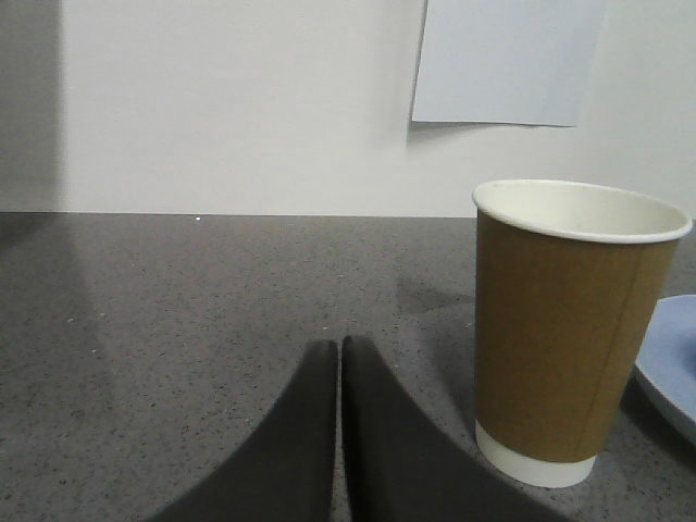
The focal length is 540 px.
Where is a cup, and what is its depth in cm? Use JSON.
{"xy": [573, 256], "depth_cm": 20.8}
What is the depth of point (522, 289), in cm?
22.7
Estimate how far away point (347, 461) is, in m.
0.109
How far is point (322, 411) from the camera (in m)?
0.086
